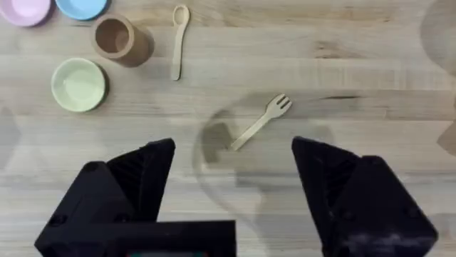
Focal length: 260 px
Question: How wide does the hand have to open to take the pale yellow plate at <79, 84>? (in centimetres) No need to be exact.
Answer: It measures about 8 centimetres.

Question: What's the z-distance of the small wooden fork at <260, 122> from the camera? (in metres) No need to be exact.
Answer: Around 0.39 metres.

